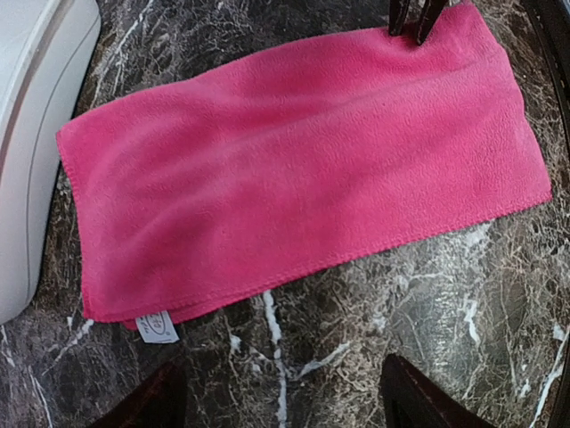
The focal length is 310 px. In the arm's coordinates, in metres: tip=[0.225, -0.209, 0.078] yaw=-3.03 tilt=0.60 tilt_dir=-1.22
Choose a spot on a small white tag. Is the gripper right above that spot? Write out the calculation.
Small white tag: pixel (155, 325)
Where the gripper would land: (304, 333)
Error right in the picture ≈ -0.090 m
Error up in the picture ≈ 0.000 m
Picture right, in the arm's axes = (cos(yaw), sin(yaw)) = (cos(-3.03), sin(-3.03)) = (-0.994, -0.111)
Picture up, in the arm's axes = (-sin(yaw), cos(yaw)) = (0.111, -0.994)
Move = error right × picture right + error up × picture up = -0.090 × (-0.994, -0.111) + 0.000 × (0.111, -0.994) = (0.089, 0.010) m
Target = tip + move = (0.225, -0.209) + (0.089, 0.010) = (0.314, -0.199) m
Distance to move = √(0.089² + 0.010²) = 0.090 m
Lined up (within 0.02 m)? 0.090 ≥ 0.02, so no
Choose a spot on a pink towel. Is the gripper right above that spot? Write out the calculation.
Pink towel: pixel (312, 155)
Where the gripper would land: (304, 333)
Error right in the picture ≈ 0.008 m
Error up in the picture ≈ 0.092 m
Picture right, in the arm's axes = (cos(yaw), sin(yaw)) = (cos(-3.03), sin(-3.03)) = (-0.994, -0.111)
Picture up, in the arm's axes = (-sin(yaw), cos(yaw)) = (0.111, -0.994)
Move = error right × picture right + error up × picture up = 0.008 × (-0.994, -0.111) + 0.092 × (0.111, -0.994) = (0.002, -0.092) m
Target = tip + move = (0.225, -0.209) + (0.002, -0.092) = (0.227, -0.301) m
Distance to move = √(0.002² + (-0.092)²) = 0.092 m
Lined up (within 0.02 m)? 0.092 ≥ 0.02, so no
